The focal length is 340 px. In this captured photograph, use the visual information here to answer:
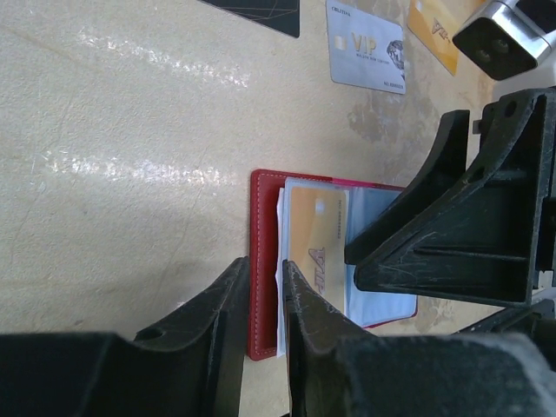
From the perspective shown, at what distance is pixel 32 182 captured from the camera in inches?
4.90

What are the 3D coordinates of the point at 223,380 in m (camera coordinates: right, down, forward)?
(-0.013, 0.037, 0.073)

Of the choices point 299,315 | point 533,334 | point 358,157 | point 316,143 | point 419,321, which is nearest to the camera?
point 299,315

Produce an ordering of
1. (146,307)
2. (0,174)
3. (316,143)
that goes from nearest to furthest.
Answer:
(0,174), (146,307), (316,143)

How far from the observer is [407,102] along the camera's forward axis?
0.901 feet

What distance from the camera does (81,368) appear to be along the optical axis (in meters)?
0.030

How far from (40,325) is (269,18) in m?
0.185

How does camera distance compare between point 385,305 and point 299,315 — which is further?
point 385,305

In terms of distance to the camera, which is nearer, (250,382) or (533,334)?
(250,382)

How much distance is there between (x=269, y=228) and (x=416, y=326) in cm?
18.0

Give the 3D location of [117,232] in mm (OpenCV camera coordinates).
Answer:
(-70, 9, 143)

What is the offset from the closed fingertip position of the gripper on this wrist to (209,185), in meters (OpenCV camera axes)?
(-0.029, -0.037, 0.020)

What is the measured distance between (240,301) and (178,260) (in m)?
0.067

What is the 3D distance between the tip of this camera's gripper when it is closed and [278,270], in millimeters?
40

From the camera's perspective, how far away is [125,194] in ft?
0.473

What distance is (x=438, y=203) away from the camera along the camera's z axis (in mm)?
167

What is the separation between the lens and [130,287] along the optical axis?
0.146 metres

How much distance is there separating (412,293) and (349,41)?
0.561ft

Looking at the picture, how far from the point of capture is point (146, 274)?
150 millimetres

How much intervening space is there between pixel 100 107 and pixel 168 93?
3.0 cm

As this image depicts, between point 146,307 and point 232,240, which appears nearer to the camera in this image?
point 146,307

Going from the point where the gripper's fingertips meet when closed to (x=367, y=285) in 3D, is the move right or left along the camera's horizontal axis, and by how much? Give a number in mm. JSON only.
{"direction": "right", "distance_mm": 52}

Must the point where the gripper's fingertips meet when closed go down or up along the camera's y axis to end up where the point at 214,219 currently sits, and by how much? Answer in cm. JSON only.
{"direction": "up", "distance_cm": 2.0}

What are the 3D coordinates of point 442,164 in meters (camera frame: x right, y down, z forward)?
(0.101, -0.030, 0.213)

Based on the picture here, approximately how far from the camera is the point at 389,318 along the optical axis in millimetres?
248

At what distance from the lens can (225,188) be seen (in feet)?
0.570

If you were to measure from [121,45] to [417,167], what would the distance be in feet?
0.765
